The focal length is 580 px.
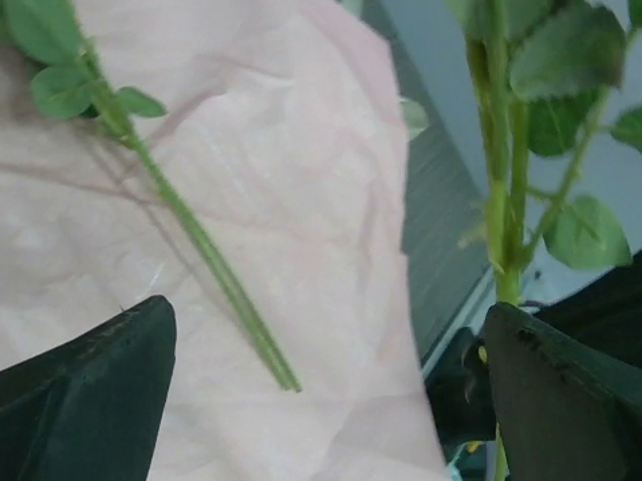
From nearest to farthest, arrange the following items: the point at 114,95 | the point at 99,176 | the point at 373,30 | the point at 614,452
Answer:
the point at 614,452 < the point at 114,95 < the point at 99,176 < the point at 373,30

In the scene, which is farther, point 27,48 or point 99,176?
point 99,176

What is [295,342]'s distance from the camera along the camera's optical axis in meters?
0.476

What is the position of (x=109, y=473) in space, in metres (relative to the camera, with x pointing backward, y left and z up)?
(-0.106, 0.039, -0.043)

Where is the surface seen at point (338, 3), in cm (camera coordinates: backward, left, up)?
(-62.7, -1.9, 25.8)

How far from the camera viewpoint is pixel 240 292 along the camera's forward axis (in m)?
0.450

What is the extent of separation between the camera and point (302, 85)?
546 millimetres

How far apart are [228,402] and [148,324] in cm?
31.1

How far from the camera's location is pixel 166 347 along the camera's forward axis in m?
0.143

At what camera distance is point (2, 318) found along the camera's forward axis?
32.8cm

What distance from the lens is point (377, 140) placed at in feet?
2.027

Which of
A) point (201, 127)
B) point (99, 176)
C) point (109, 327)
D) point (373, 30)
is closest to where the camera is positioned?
point (109, 327)

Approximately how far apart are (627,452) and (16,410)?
8.0 centimetres

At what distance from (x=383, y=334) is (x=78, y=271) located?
28.9 centimetres

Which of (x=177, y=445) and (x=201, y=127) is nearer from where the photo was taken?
(x=177, y=445)

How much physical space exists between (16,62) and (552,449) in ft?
1.286

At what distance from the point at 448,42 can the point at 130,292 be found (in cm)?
50.1

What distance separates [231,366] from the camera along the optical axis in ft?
1.408

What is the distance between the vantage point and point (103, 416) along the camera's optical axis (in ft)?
0.341

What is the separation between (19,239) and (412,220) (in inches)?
15.65

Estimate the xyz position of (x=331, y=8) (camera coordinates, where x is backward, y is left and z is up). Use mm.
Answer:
(-605, -12, 243)

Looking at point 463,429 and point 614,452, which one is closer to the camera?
point 614,452

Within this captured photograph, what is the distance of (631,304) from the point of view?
16.3cm
